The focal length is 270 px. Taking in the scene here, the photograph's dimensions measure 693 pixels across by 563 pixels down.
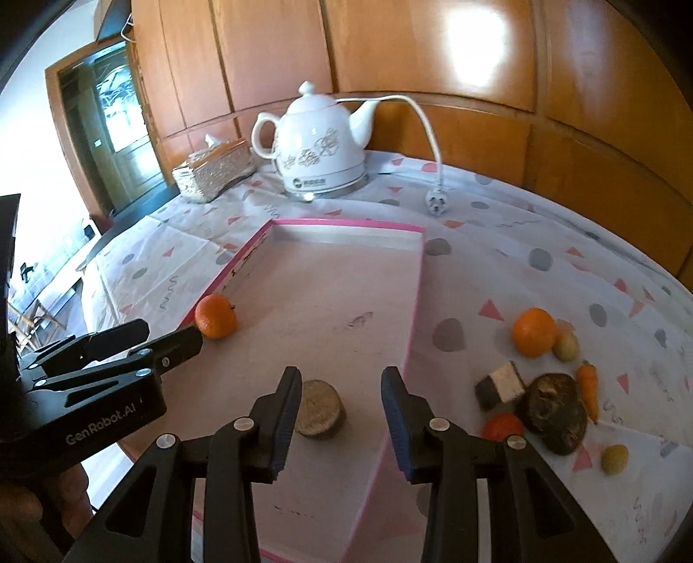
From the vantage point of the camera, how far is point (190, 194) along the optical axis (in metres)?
0.504

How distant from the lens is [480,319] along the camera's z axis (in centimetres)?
21.5

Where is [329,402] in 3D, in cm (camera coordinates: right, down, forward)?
(-0.6, 5.9, 14.9)

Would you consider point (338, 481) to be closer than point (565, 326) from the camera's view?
Yes

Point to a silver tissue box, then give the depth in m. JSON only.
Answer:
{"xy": [215, 173], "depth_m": 0.485}

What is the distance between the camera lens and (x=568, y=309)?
0.209 meters

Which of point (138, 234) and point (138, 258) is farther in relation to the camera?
point (138, 234)

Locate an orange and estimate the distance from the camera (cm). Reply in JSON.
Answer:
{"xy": [216, 321], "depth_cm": 20.5}

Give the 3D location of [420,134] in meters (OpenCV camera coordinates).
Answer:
(0.142, -0.300, 0.394)

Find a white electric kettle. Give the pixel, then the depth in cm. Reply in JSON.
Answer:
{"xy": [318, 147], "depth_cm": 34.3}

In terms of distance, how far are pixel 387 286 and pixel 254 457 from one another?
203mm

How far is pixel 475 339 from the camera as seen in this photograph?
0.202 meters

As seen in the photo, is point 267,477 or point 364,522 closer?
point 267,477

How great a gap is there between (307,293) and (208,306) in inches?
3.70

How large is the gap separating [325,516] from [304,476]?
0.030m

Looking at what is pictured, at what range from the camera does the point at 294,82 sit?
1.434 ft

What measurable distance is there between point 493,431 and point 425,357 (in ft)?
0.256

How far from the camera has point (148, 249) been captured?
40.2cm

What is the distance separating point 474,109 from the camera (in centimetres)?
30.5

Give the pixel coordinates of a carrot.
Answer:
(590, 385)

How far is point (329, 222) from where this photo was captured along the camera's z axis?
0.296 meters

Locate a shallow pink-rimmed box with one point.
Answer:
(411, 301)
